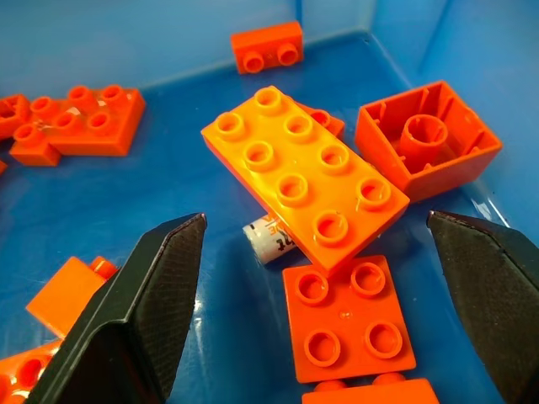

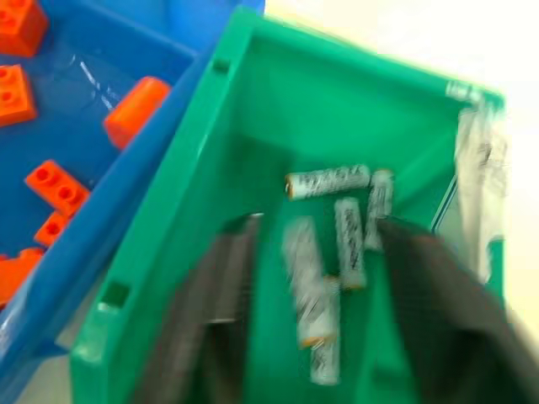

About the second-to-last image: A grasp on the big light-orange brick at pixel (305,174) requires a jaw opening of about 33 millimeters.
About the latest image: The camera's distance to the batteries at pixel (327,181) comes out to 188 millimeters.
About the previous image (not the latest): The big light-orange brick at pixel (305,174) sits 100 millimeters from the camera.
